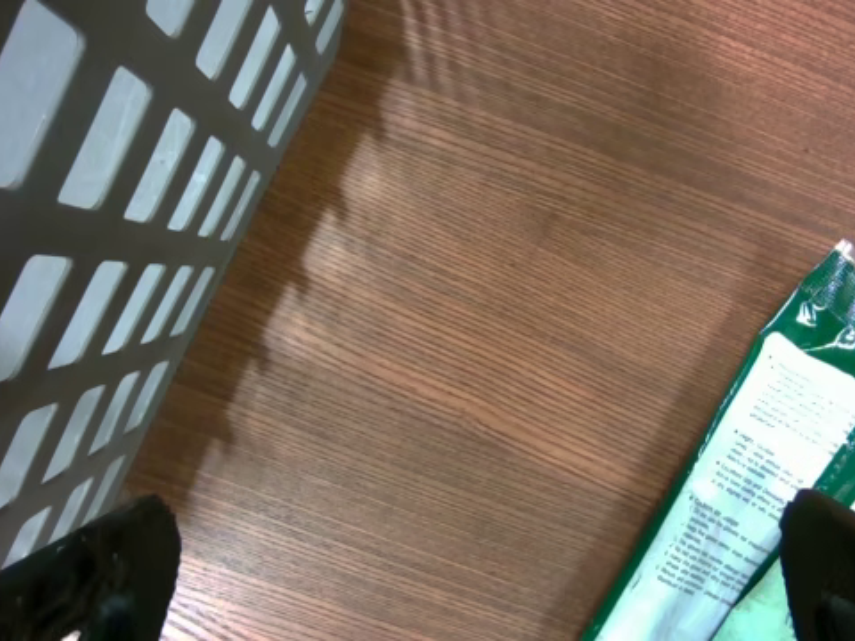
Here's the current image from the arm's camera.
**Question:** gripper moves left: farther from the grey basket at (105,113)? True or false?
**Answer:** false

**Question:** Determine whether a 0.09 metres forward translation of the gripper moves the fingertips beyond the point level with the grey basket at (105,113). True or false?
**Answer:** true

